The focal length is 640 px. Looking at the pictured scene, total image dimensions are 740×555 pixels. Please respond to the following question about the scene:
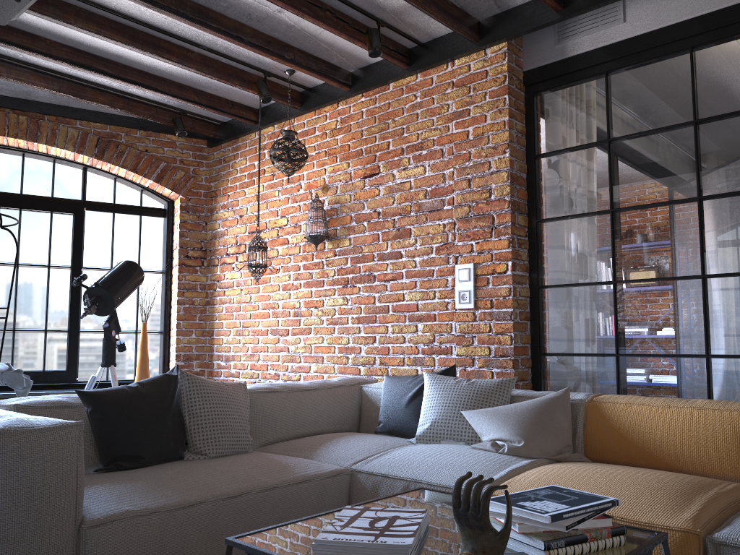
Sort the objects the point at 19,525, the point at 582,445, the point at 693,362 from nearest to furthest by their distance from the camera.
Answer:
the point at 19,525, the point at 582,445, the point at 693,362

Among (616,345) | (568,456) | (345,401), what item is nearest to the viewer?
(568,456)

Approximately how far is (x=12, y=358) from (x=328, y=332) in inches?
100

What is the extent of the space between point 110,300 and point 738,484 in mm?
3614

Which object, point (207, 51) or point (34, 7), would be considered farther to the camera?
point (207, 51)

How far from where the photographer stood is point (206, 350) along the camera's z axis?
540 centimetres

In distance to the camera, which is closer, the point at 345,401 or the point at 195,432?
the point at 195,432

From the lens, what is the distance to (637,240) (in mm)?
3250

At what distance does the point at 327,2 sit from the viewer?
3.50 metres

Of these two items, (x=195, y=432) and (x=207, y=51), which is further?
(x=207, y=51)

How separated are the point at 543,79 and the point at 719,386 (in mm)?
1875

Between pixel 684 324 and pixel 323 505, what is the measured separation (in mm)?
1905

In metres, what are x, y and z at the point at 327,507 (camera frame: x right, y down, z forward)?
(-0.17, 0.88, 2.50)

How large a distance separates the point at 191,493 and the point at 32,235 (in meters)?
41.7

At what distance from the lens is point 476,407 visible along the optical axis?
297 cm

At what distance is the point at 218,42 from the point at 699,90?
2727 mm

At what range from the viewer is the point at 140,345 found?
5211mm

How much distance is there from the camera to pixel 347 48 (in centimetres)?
405

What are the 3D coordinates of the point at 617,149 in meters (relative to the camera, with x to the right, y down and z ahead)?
(1.29, -0.69, 3.35)

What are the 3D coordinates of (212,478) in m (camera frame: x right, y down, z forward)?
(-0.57, 0.71, 2.31)

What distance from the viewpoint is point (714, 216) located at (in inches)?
119

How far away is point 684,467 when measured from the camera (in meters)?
2.49

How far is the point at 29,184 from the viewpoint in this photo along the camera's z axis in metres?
38.8
